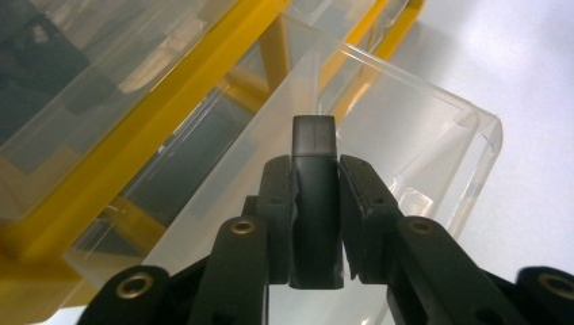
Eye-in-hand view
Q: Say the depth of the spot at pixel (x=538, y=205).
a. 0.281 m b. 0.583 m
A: a
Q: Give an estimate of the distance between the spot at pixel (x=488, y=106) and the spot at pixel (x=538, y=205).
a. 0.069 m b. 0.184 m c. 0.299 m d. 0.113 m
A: d
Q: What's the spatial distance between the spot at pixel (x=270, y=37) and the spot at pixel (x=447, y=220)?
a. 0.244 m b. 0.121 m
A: a
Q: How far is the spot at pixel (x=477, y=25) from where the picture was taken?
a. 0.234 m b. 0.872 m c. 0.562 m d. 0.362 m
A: d
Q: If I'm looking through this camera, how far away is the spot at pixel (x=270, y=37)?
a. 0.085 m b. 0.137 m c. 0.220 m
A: b
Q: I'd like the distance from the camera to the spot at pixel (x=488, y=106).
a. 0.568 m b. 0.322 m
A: b
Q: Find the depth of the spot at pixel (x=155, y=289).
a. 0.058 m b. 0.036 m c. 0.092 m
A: a
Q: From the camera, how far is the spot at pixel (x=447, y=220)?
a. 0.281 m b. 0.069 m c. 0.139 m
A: a
